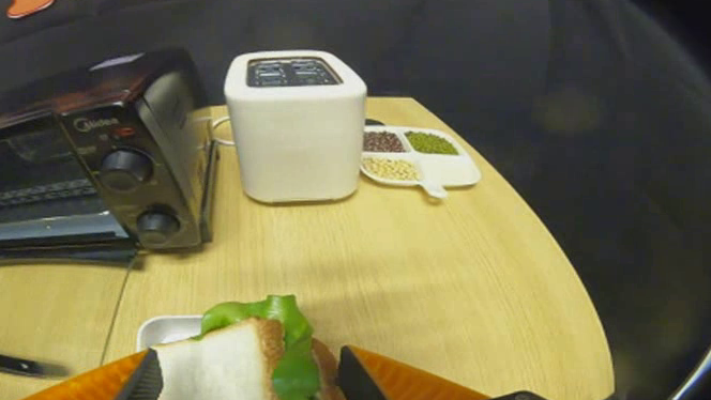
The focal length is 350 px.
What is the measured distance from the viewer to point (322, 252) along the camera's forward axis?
1.019 ft

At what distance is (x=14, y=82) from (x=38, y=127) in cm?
67.2

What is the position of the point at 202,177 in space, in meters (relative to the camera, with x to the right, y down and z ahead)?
(-0.138, -0.027, 0.300)

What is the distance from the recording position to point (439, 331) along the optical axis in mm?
260

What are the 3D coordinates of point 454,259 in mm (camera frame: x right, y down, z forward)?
(96, 60, 321)

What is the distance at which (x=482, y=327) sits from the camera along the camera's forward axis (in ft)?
0.869

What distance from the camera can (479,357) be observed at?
24.2 centimetres

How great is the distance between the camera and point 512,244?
34.6cm

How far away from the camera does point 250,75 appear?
0.297 metres

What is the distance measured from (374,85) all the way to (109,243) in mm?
626

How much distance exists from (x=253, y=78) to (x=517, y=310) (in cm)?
33.3

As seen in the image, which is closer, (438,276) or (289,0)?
(438,276)

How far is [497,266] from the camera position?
32.0 cm

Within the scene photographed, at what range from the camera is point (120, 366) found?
97 mm

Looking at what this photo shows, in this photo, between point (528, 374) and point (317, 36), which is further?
point (317, 36)

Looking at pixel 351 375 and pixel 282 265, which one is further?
pixel 282 265

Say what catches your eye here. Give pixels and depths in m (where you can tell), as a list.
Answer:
- sandwich (246, 388)
- white toaster (297, 125): 0.280 m
- worktop (411, 287): 0.291 m
- small white plate (167, 331): 0.211 m

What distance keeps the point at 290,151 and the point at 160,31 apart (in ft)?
1.637
